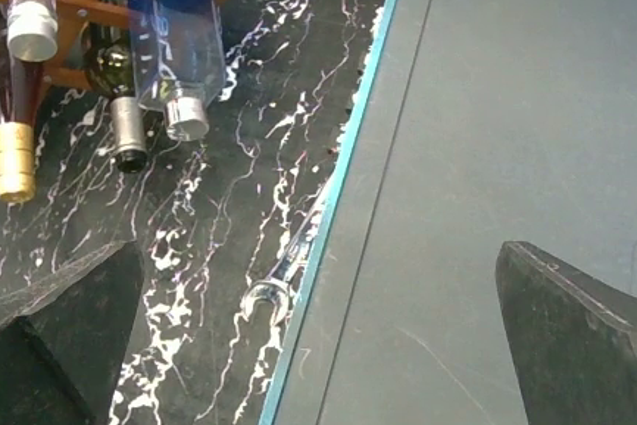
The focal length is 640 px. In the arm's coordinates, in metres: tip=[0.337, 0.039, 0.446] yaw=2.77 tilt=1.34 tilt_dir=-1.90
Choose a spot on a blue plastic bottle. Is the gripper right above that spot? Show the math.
Blue plastic bottle: at (180, 61)
Spot straight below the gripper: (366, 341)
Offset right in the image ≈ -0.158 m
Offset up in the image ≈ 0.258 m
Image right, in the arm's axes = (cos(yaw), sin(yaw)) = (cos(2.77), sin(2.77)) = (-0.932, 0.363)
Image up, in the arm's axes = (-sin(yaw), cos(yaw)) = (-0.363, -0.932)
Move = offset right · image right + offset up · image up = -0.158 · (-0.932, 0.363) + 0.258 · (-0.363, -0.932) = (0.054, -0.298) m
Goal = tip + move = (0.337, 0.039) + (0.054, -0.298) = (0.391, -0.259) m
Distance to move = √(0.054² + (-0.298)²) = 0.303 m
Lined up (within 0.02 m)? 0.303 ≥ 0.02, so no
